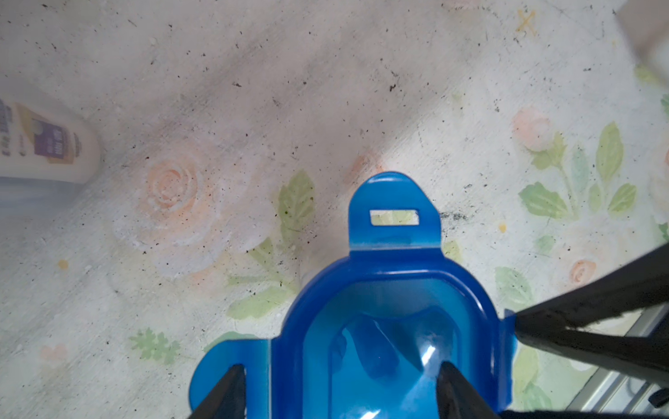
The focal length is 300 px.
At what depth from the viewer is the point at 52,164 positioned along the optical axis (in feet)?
0.585

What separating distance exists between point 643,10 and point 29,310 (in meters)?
0.575

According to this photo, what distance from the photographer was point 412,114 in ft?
0.836

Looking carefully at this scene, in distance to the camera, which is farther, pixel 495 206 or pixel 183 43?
pixel 495 206

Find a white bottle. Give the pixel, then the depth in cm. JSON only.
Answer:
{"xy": [11, 135], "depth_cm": 15.1}

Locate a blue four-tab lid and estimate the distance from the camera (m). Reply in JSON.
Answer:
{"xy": [390, 360], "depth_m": 0.102}

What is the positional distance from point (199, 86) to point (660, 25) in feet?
1.429

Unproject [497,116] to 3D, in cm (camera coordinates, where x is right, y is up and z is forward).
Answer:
(14.6, 7.8, 26.6)

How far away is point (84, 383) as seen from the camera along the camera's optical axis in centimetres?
22.5

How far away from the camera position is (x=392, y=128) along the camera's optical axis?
0.829ft

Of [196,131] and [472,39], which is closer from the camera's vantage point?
[196,131]

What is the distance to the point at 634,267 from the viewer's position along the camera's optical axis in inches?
3.70

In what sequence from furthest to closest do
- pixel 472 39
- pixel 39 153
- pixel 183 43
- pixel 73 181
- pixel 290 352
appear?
pixel 472 39, pixel 183 43, pixel 73 181, pixel 39 153, pixel 290 352

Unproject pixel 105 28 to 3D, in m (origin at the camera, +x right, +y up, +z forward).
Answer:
(-0.163, 0.121, 0.223)

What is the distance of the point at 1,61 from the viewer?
21.5 centimetres

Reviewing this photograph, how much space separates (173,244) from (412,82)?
22.5cm

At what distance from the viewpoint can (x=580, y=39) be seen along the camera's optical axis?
0.905 feet

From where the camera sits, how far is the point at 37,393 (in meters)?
0.221

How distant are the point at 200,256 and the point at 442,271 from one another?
0.191 metres
